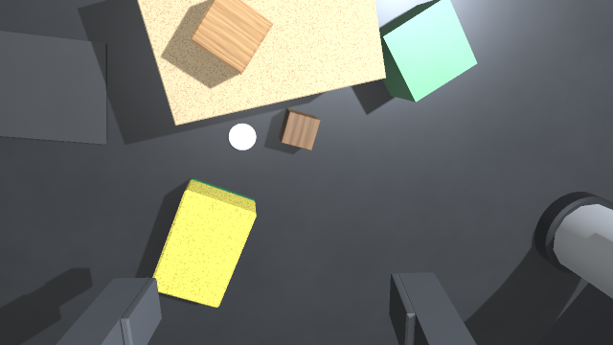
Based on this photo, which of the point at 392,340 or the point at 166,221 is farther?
the point at 392,340

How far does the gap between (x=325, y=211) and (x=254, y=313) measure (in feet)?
0.432

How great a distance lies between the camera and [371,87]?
1.235ft

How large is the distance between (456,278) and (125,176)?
0.356m

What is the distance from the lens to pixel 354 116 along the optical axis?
1.251 ft

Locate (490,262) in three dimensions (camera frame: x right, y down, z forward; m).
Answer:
(0.204, 0.099, 0.449)

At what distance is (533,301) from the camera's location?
1.550 ft

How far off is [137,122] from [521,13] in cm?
36.4

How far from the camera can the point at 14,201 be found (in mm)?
356

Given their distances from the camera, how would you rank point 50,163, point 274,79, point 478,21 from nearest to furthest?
point 274,79, point 50,163, point 478,21

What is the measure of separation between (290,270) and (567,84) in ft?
1.098

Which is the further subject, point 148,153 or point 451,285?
point 451,285

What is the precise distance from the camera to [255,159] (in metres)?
0.378

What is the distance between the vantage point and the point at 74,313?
392 millimetres

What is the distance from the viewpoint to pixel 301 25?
10.51 inches

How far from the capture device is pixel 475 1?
36.9 centimetres

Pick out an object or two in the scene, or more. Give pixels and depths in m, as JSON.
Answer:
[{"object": "sponge", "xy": [204, 242], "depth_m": 0.350}, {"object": "coin", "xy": [242, 136], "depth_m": 0.369}, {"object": "cube", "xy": [231, 33], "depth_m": 0.229}, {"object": "tile", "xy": [53, 88], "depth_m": 0.333}, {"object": "block", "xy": [299, 128], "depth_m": 0.348}, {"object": "box", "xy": [280, 66], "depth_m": 0.272}]

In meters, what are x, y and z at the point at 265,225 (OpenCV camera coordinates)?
(-0.040, 0.052, 0.397)
